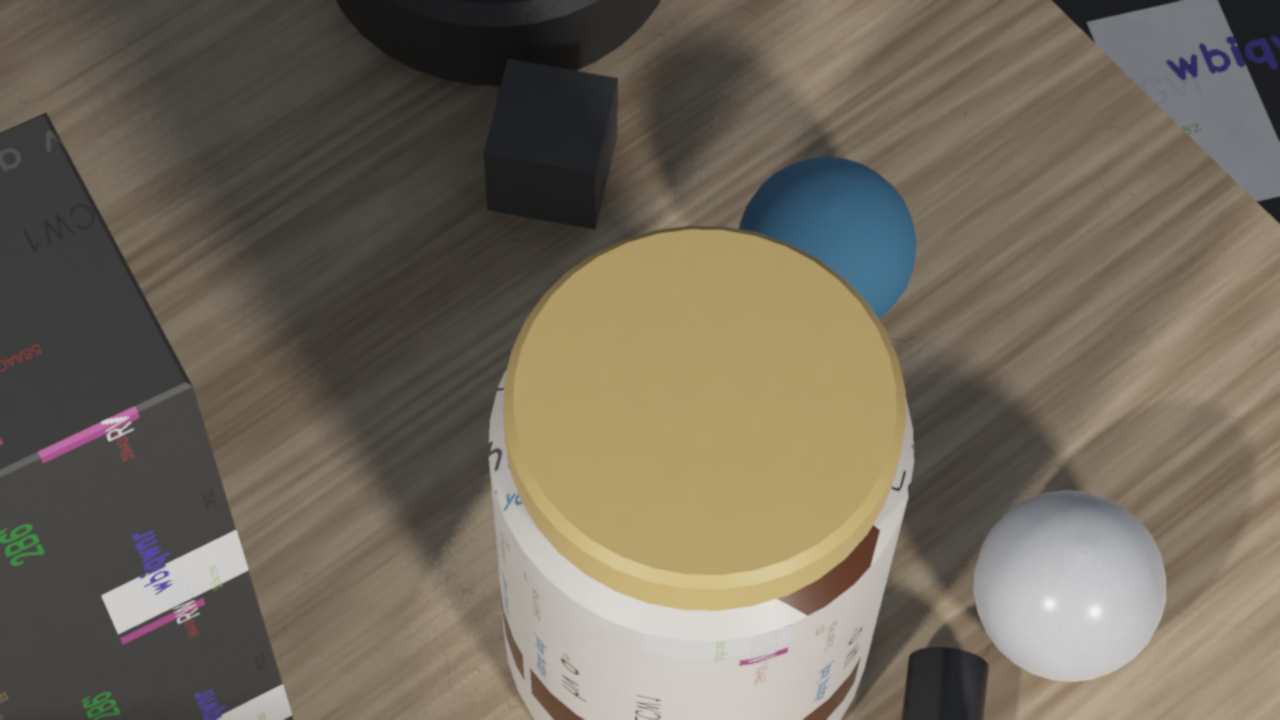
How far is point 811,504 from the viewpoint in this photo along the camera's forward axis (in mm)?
509

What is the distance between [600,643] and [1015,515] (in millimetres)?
120

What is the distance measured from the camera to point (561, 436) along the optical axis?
514 millimetres

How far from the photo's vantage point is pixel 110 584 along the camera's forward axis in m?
0.48

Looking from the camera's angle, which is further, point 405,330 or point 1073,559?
point 405,330

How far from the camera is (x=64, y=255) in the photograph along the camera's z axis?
0.45 m

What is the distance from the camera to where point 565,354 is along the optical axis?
522 millimetres

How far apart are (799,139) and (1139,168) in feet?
0.28

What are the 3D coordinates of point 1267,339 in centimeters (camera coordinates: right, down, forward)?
(15.3, -0.5, 66.5)

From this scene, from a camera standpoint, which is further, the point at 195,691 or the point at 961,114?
the point at 961,114

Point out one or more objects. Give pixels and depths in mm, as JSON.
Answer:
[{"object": "ball", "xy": [1070, 585], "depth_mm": 591}]

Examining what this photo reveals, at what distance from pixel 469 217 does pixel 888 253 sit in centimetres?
11.0

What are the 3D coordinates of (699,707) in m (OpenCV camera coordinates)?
(0.012, 0.070, 0.552)

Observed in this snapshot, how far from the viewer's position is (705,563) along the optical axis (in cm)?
50.3

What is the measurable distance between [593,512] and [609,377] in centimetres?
2.8

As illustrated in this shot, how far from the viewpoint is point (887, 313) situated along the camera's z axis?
2.188 ft

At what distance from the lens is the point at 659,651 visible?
20.67 inches
